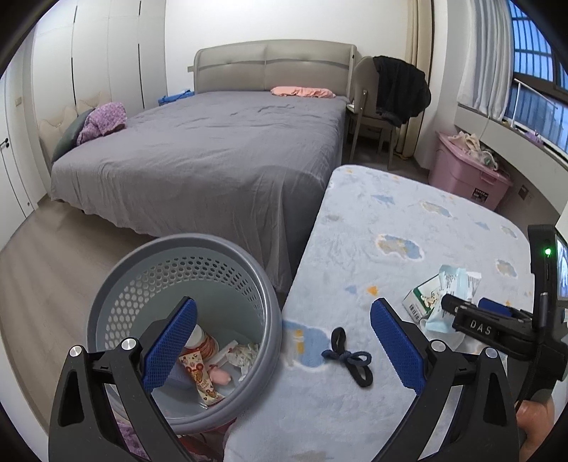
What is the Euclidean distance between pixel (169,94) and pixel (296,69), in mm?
1884 mm.
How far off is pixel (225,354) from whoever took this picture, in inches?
15.3 in.
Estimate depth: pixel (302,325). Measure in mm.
229 mm.
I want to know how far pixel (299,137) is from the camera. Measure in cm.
58.7 cm.
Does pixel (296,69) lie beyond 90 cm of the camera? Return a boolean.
True
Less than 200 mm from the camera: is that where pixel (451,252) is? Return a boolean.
False
